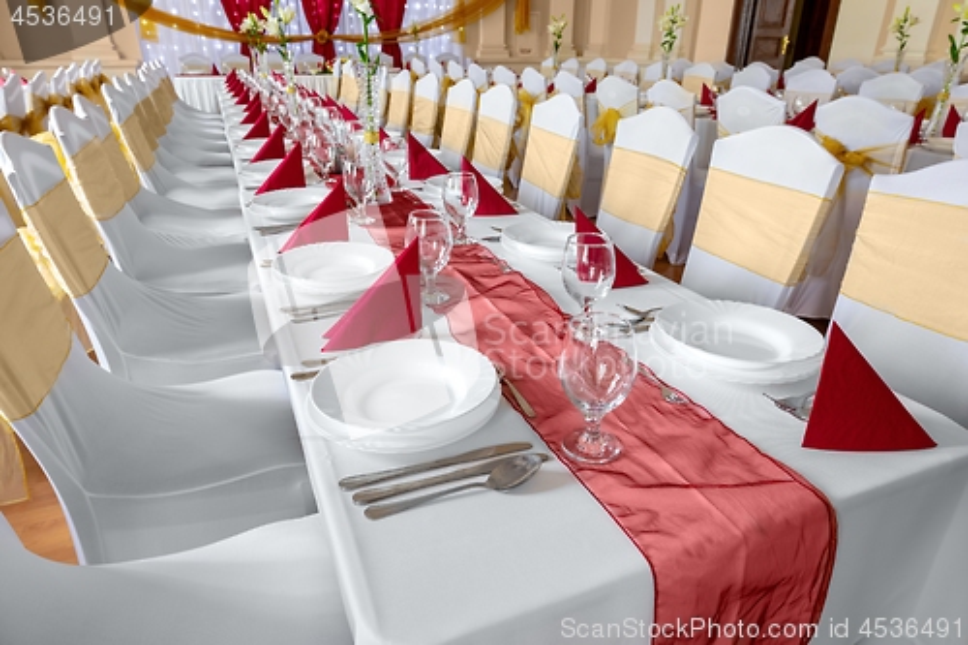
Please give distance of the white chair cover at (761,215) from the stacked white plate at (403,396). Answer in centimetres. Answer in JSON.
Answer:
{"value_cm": 102.8}
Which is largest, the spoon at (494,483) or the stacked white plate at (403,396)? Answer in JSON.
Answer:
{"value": "stacked white plate"}
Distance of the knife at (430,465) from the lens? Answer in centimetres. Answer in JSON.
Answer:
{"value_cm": 101.4}
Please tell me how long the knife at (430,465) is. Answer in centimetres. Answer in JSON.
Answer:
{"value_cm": 21.4}
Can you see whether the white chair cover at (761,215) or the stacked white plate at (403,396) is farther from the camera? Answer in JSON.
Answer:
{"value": "white chair cover"}
